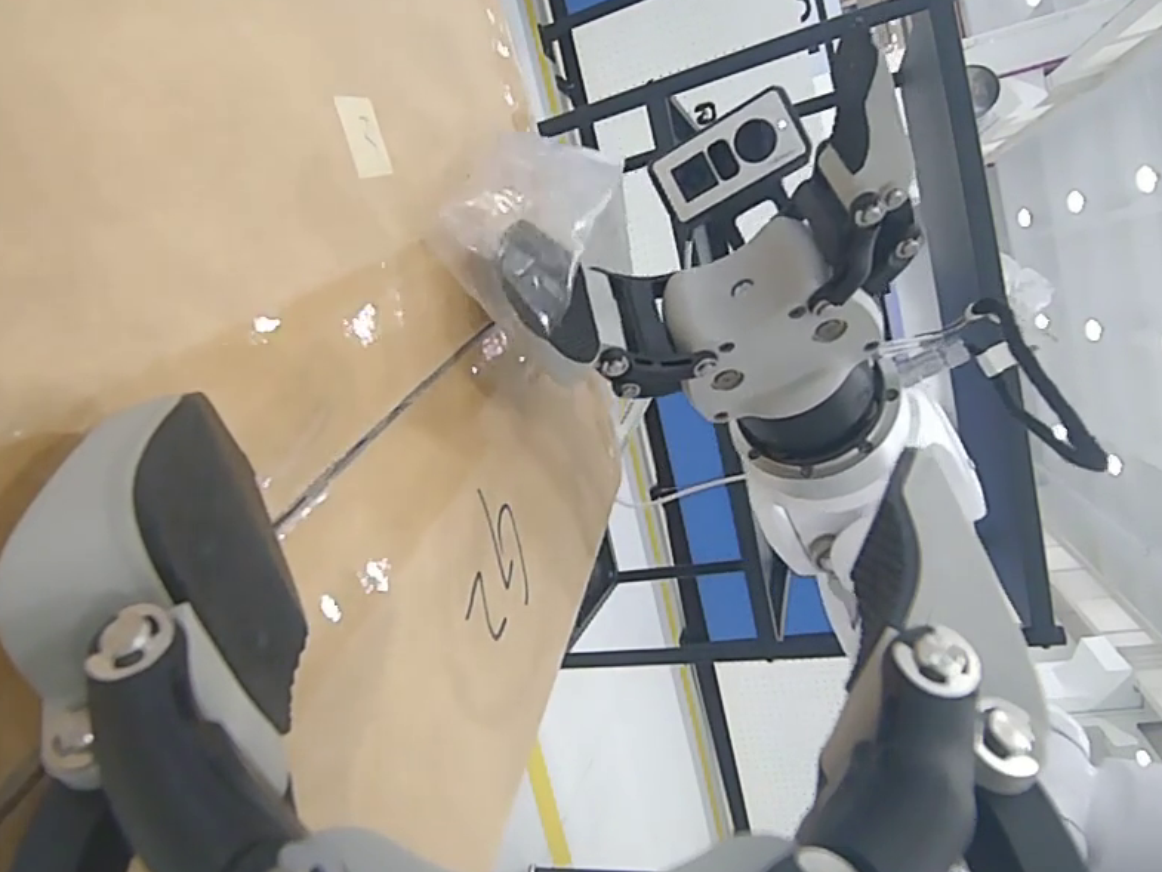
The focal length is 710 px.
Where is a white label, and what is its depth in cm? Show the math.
Position in the image: (361, 125)
Opposite edges: (350, 96), (376, 176)
Size in pixels = sqrt((376 - 350)^2 + (176 - 96)^2) = 84 px
Actual size: about 2.1 cm
Depth = focal length * actual size / size in pixels = 710 * 2.1 / 84 = 17.8 cm
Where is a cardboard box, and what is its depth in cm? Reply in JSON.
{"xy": [19, 141], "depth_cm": 9.6}
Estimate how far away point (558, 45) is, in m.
3.01
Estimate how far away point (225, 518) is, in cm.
9.0
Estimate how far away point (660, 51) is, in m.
2.87
